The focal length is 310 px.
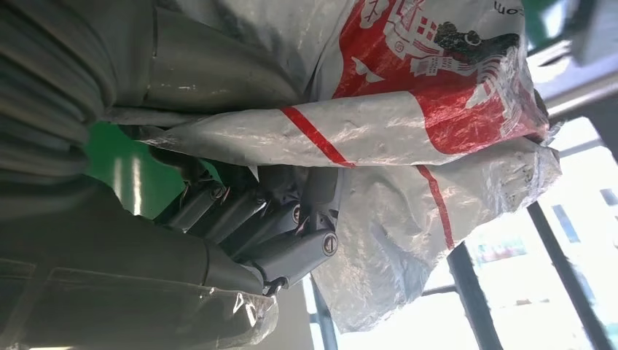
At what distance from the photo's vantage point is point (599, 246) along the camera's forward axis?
152.5cm

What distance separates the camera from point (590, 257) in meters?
1.538

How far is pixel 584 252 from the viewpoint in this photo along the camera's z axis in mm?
1548
